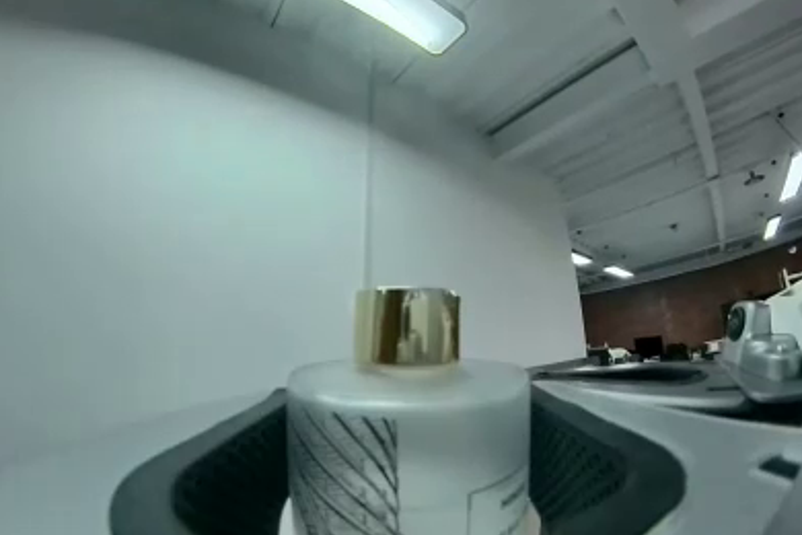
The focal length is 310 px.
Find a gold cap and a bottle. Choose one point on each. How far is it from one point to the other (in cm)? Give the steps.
Gold cap: at (402, 326), depth ~ 7.8 cm
Bottle: at (406, 439), depth ~ 5.9 cm
Gap in the image plane ~ 2.0 cm
Depth gap = 7.8 - 5.9 = 1.9 cm
Distance = sqrt(gap in the image plane**2 + depth gap**2) = sqrt(2.0**2 + 1.9**2) = 2.8 cm
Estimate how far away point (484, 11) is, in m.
1.235
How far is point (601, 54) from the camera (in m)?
1.414
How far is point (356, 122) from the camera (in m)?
1.386
